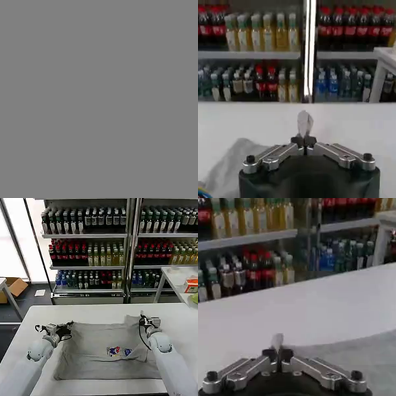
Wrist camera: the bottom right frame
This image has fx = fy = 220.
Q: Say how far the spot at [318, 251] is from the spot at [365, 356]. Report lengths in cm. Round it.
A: 96 cm
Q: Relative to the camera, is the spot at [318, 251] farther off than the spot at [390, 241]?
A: no
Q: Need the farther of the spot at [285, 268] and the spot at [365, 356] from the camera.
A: the spot at [285, 268]
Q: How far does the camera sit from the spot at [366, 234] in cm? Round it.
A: 162 cm
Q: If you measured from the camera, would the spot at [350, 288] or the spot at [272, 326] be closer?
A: the spot at [272, 326]
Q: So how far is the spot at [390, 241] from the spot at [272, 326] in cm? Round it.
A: 144 cm
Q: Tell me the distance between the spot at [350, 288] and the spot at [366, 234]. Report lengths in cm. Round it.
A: 133 cm
